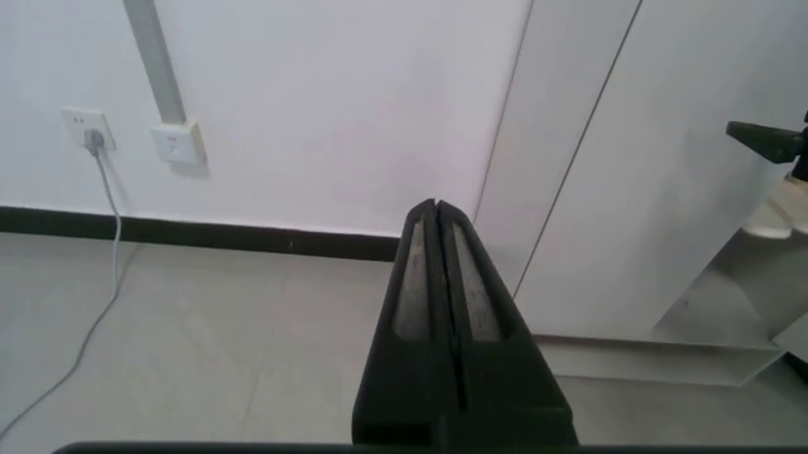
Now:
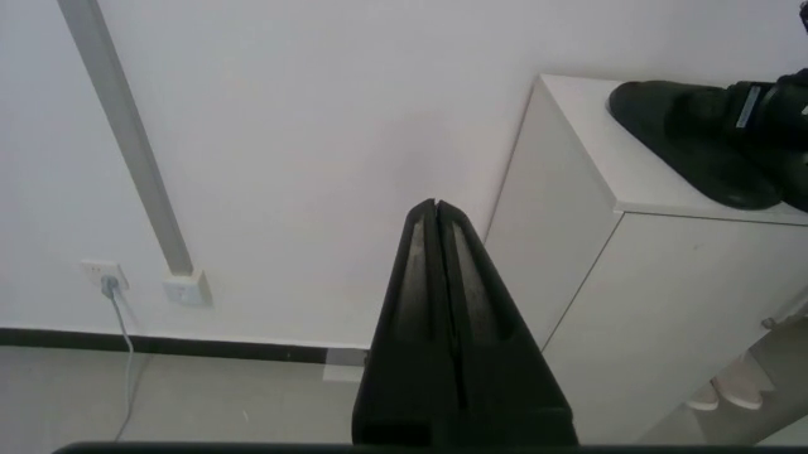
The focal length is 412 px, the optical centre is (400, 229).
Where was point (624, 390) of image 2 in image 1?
[691, 175]
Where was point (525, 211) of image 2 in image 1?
out of view
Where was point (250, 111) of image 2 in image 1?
out of view
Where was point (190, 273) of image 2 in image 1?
[182, 122]
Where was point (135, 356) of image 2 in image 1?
[123, 243]
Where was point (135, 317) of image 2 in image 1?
[124, 190]
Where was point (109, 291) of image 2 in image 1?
[93, 147]
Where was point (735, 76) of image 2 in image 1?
out of view
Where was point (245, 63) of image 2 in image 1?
out of view
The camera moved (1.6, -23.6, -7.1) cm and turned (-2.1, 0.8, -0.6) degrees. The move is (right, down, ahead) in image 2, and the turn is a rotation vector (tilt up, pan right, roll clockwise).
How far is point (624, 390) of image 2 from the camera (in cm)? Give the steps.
Same point in image 1: (691, 175)
Lens distortion: small
Corrected for the turn = (691, 175) rotated by (2.1, -0.8, 0.6) degrees = (685, 163)
Disparity in y = 163 − 390 = -227 px
Pixels from centre = 163 − 229 = -66 px
Depth = (focal length × move down − pixels from centre × move ahead) ÷ disparity = (412 × (-23.6) − (-66) × (-7.1)) ÷ (-227) = (-9723.2 − 468.6) ÷ (-227) = -10191.8 ÷ (-227) = 44.9 cm
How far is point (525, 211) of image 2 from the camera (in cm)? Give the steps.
Same point in image 1: out of view, so can't triangulate
Depth by eye ≈ 43.8 cm
